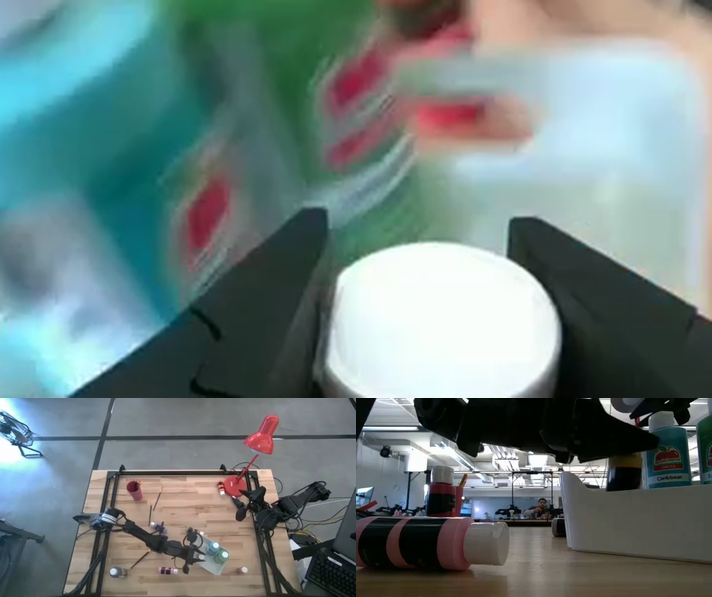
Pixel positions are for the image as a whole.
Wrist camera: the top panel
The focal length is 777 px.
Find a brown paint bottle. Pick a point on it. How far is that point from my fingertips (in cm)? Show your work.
Where the fingertips would meet: pixel (419, 247), depth ≈ 11.0 cm
Brown paint bottle: pixel (440, 356), depth ≈ 8.0 cm
Ahead = object depth - fingertip depth = 8.0 - 11.0 = -3.0 cm
Right of the fingertips ≈ -0.1 cm
Down from the fingertips ≈ 0.6 cm
Distance = sqrt(ahead^2 + right^2 + down^2) = sqrt((-3.0)^2 + (-0.1)^2 + 0.6^2) = 3.1 cm
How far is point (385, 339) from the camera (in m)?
0.082
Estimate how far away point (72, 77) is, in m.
0.110
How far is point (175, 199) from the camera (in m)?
0.122
